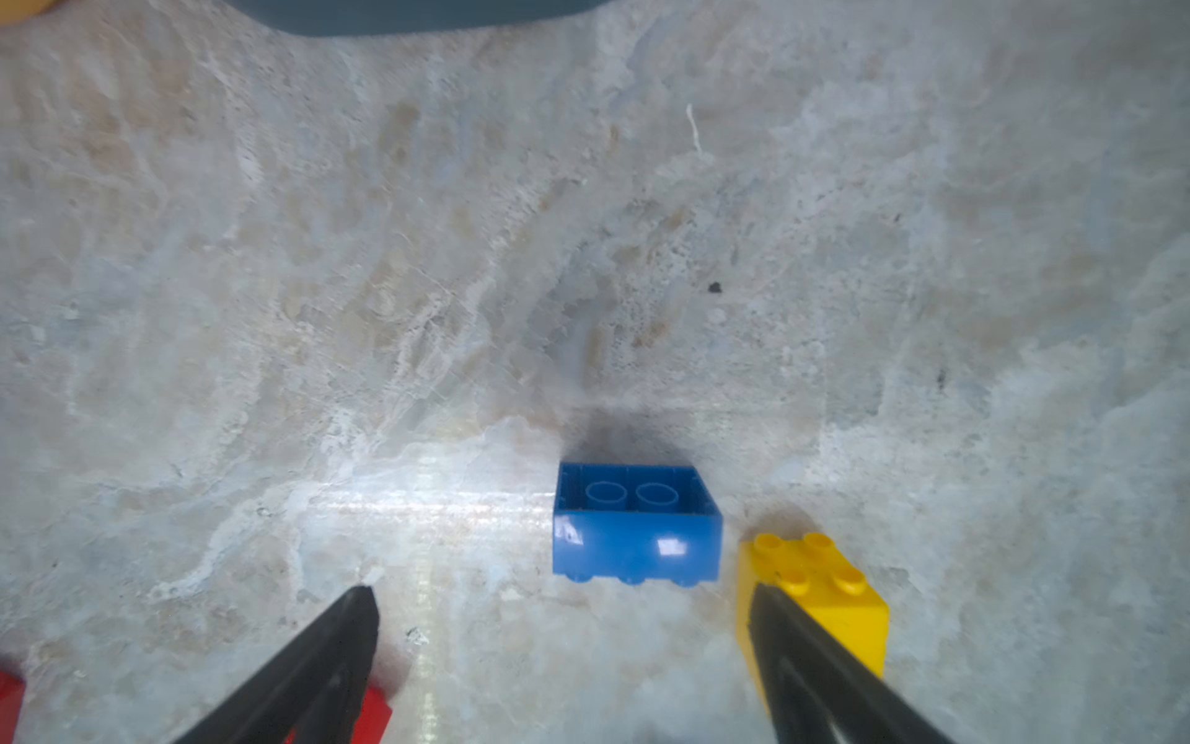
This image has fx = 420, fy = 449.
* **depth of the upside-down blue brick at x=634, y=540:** 119 mm.
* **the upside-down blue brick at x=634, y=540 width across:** 48 mm.
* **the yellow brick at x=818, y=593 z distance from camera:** 123 mm.
